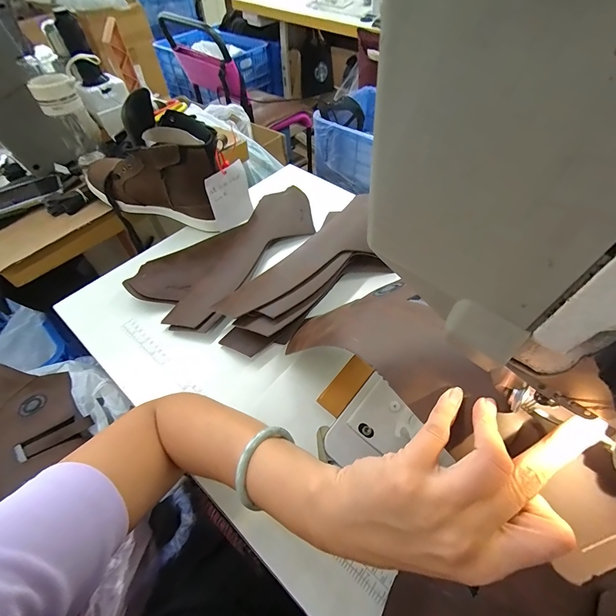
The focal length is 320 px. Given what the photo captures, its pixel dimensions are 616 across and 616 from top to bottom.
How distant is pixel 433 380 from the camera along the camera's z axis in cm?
22.0

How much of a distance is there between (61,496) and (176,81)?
2008mm

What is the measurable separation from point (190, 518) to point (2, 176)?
75.2 cm

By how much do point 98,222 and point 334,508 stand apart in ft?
2.06

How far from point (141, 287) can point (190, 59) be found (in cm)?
129.3

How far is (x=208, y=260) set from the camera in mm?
523

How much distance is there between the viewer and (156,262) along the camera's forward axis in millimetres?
521

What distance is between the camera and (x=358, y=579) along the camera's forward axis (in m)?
0.30

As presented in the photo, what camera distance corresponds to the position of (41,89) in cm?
51.7

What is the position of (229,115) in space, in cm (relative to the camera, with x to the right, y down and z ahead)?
(-26.3, -64.9, 108.5)

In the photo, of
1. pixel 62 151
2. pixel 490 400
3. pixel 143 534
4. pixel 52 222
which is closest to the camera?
pixel 490 400

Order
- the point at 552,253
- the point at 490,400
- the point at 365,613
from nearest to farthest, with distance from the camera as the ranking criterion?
the point at 552,253, the point at 490,400, the point at 365,613

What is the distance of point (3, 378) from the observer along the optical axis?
0.50 meters

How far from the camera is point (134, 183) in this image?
0.54 m

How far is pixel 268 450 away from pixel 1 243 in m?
0.61

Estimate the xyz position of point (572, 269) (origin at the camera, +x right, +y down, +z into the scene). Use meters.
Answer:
(0.063, -0.009, 0.077)

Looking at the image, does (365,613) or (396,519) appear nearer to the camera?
(396,519)

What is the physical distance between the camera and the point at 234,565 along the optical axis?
0.47 metres

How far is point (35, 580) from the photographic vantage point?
0.601 ft

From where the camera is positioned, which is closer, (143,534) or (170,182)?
(143,534)

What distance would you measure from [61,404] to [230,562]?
0.34 metres

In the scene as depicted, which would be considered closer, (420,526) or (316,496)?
(420,526)

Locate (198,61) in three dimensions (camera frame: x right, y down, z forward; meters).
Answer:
(-0.453, -1.020, 1.331)
